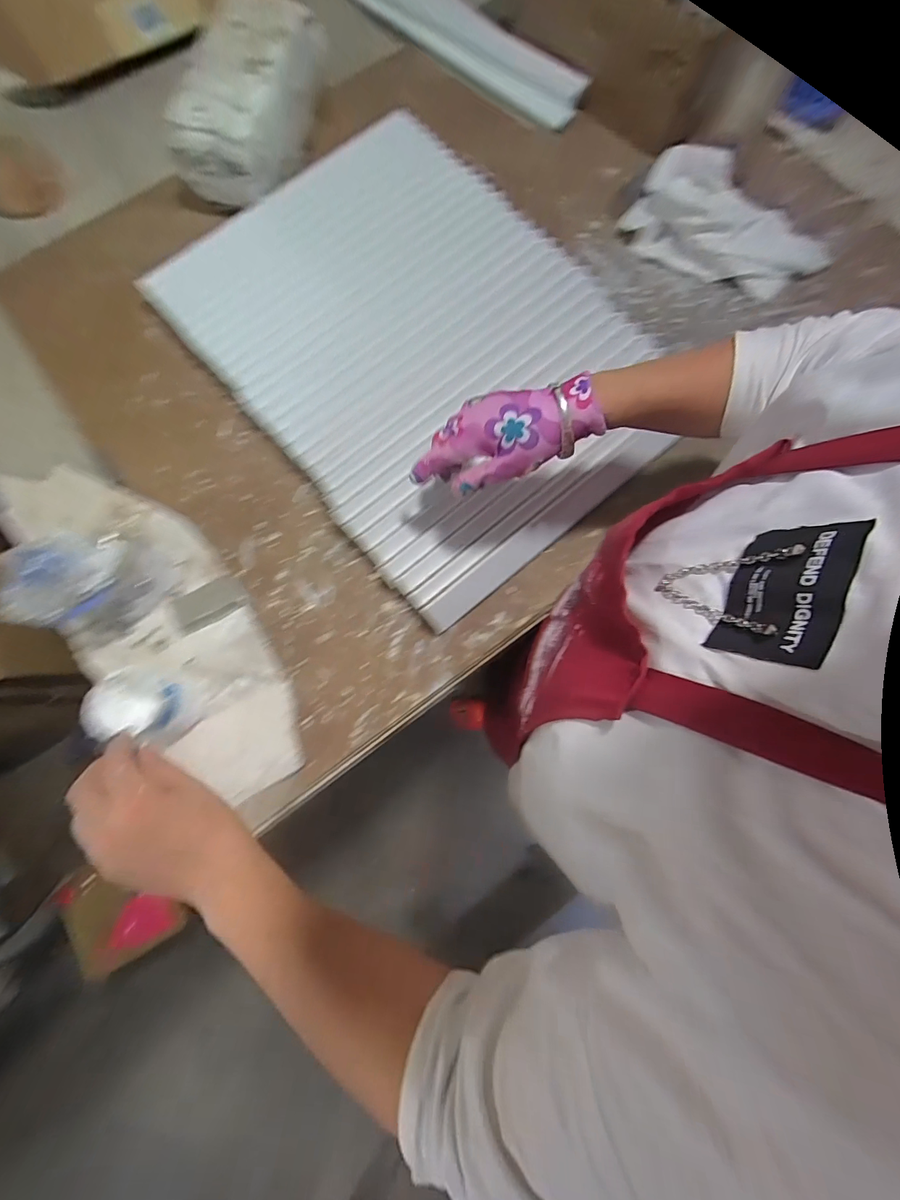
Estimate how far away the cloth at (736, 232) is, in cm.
53.3
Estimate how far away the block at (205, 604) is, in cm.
48.9
